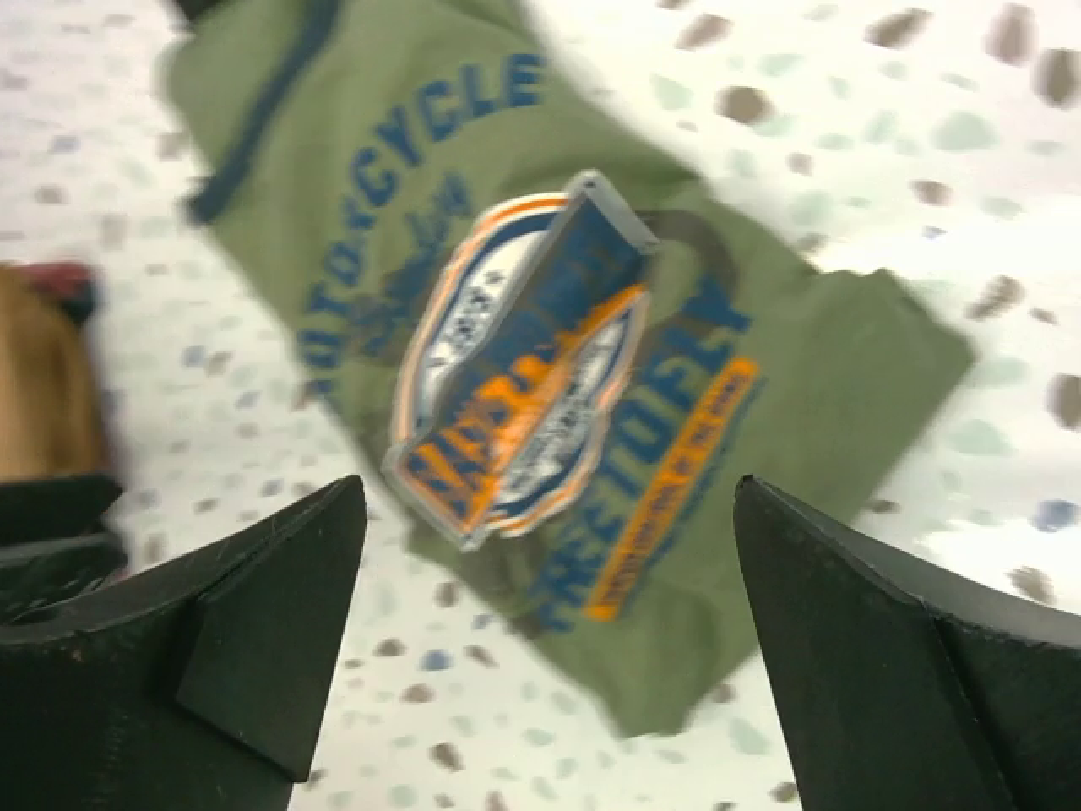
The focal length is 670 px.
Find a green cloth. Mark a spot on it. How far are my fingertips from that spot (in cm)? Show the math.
Where the fingertips would meet: pixel (547, 496), depth ≈ 14.9 cm
Green cloth: pixel (564, 370), depth ≈ 28.7 cm
Forward = object depth − fingertip depth = 28.7 − 14.9 = 13.8 cm
Right of the fingertips ≈ 0.6 cm
Down from the fingertips ≈ -3.7 cm
Total distance = √(forward² + right² + down²) = √(13.8² + 0.6² + (-3.7)²) = 14.3 cm
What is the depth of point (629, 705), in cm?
29.7
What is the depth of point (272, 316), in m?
0.40
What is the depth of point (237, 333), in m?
0.41
